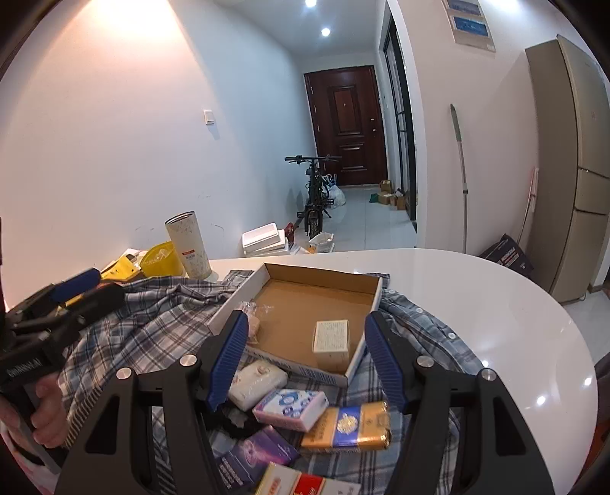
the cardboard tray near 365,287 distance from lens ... 0.388m.
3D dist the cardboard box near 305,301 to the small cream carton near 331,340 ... 0.146m.
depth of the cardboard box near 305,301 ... 0.414m.
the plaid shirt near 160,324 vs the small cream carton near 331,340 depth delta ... 0.125m.
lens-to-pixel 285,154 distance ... 2.437m.
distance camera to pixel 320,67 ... 3.017m.
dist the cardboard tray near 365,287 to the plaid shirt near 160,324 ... 0.406m.
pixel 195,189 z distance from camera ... 1.136m.
